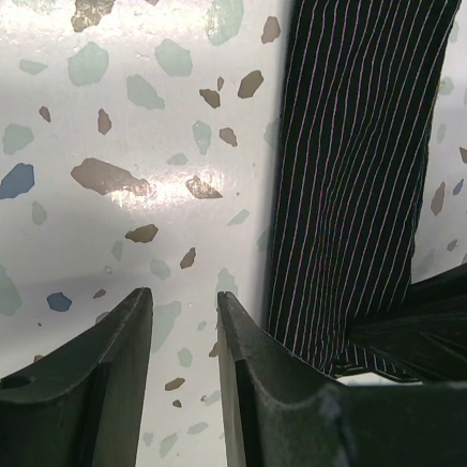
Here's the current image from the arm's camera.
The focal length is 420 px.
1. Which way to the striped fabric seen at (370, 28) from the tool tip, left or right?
I'd say right.
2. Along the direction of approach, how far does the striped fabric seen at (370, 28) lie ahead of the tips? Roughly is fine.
That'd be 11 centimeters.
